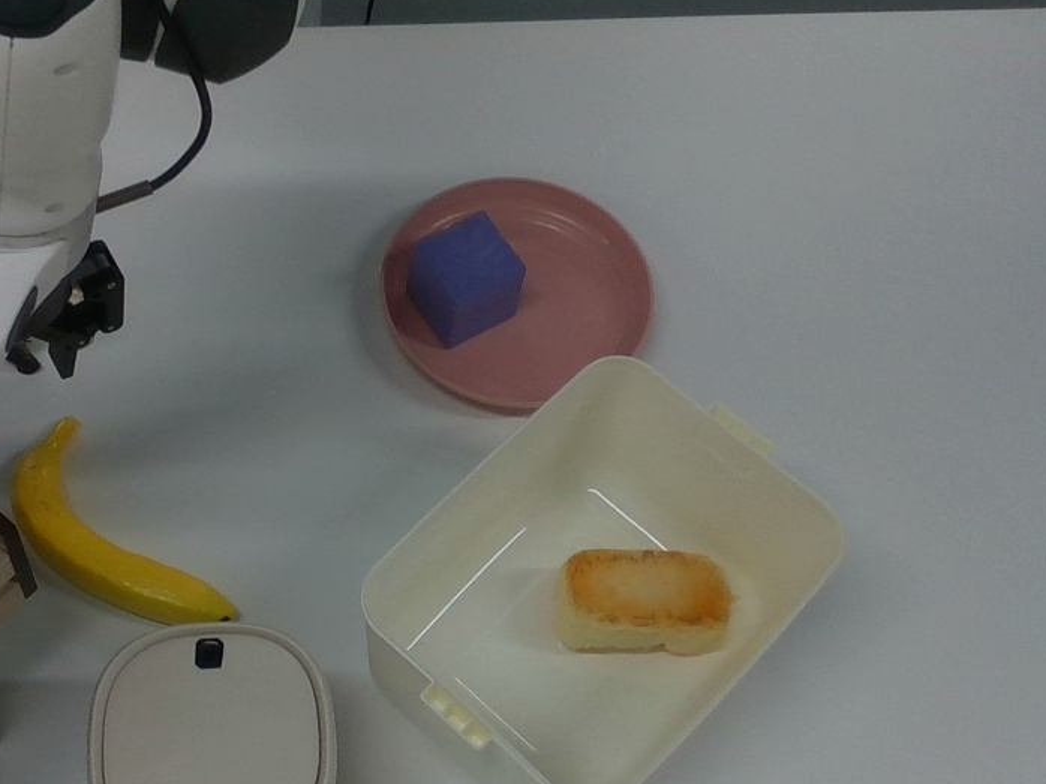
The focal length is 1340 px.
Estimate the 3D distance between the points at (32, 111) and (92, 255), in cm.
21.6
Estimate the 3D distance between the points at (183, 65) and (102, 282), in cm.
15.0
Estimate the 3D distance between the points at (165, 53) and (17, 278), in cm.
12.3
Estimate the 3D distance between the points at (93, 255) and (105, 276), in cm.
1.5
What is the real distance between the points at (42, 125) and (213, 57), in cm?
11.2
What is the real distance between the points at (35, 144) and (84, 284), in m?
0.203
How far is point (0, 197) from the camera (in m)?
0.571
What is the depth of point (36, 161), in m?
0.547
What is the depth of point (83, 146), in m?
0.555
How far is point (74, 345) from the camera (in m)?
0.781
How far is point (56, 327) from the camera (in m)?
0.740
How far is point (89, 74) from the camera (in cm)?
52.0
